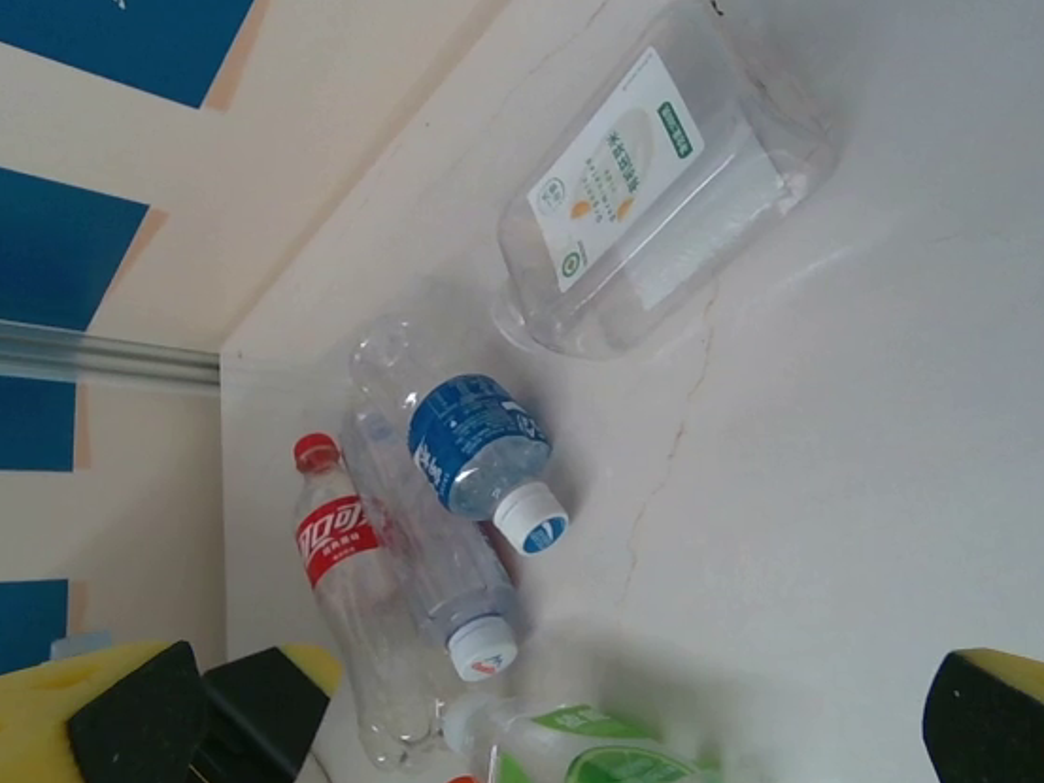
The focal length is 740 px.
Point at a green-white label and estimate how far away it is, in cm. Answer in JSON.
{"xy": [639, 140], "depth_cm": 29.2}
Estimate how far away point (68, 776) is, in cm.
7.1
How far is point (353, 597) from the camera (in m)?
0.43
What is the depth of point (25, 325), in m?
0.73
